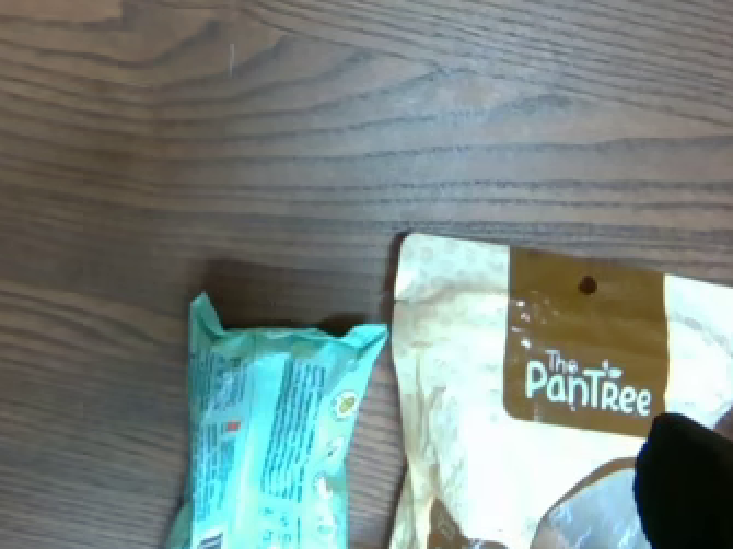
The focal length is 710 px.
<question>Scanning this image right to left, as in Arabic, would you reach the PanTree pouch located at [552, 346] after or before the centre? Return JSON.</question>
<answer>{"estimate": "before"}</answer>
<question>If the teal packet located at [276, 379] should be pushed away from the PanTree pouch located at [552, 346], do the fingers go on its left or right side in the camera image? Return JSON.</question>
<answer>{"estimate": "right"}</answer>
